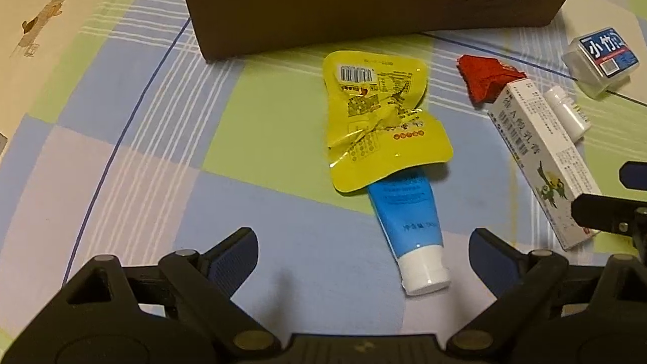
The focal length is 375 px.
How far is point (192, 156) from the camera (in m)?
0.24
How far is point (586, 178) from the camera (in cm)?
23.0
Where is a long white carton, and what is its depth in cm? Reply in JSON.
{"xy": [544, 154], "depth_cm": 24.1}
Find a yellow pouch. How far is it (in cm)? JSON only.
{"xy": [381, 117], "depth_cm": 25.0}
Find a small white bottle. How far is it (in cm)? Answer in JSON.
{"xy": [568, 112], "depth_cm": 27.7}
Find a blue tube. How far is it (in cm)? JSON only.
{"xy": [414, 225], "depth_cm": 21.6}
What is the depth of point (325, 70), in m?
0.28
